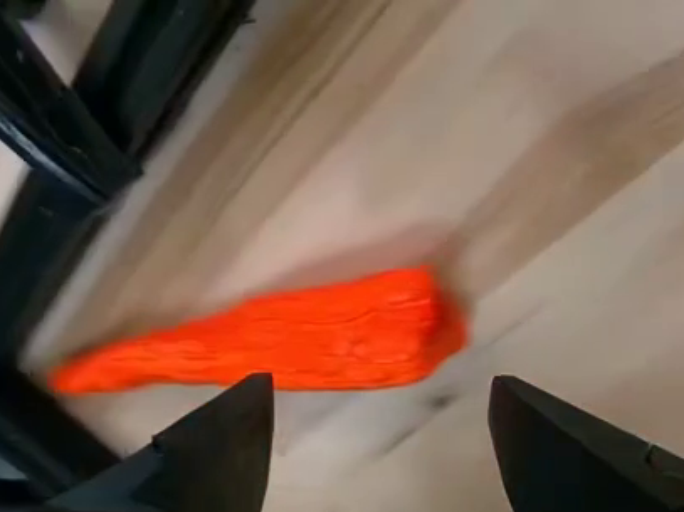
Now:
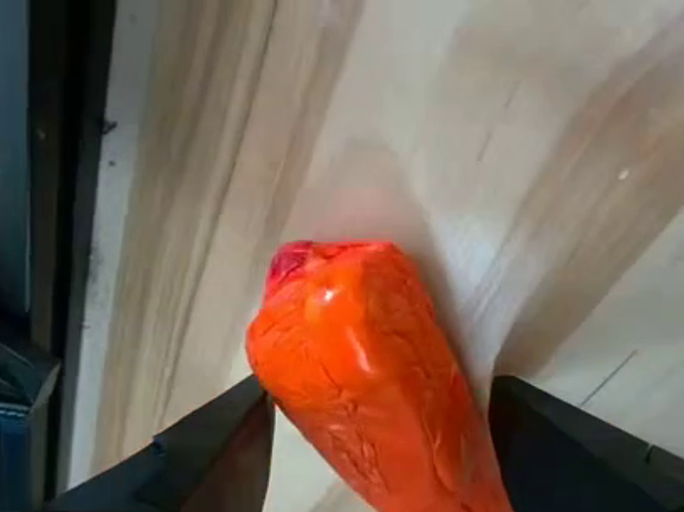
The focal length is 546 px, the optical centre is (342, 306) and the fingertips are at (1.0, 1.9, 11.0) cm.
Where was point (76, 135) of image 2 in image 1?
[233, 13]
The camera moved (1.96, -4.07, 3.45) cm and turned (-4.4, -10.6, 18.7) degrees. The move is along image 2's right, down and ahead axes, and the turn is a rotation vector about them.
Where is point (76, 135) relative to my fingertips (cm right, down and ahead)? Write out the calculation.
In image 1: (233, 13)
Lens distortion: small
With the camera's turn undone = (233, 13) rotated by (4.4, 10.6, -18.7) degrees = (236, 4)
Parallax in x = 236 - 76 = 160 px
Pixels from centre = 236 - 342 = -106 px
Depth = (focal length * move right - pixels from centre * move ahead) / parallax = (546 * 1.96 - (-106) * 3.45) / 160 = (1070.16 - (-365.7)) / 160 = 1435.86 / 160 = 9.0 cm
Right of the camera = (x - centre x) * depth / focal length = (76 - 342) * 9.0 / 546 = -4.4 cm
Down from the camera = (y - centre y) * depth / focal length = (135 - 306) * 9.0 / 546 = -2.8 cm
Offset = (right, down, depth) - fingertips = (-4.4, -2.8, 9.0) - (1.0, 1.9, 11.0) = (-5.4, -4.7, -2.0) cm
If I closed now, would that point be between the fingertips? no
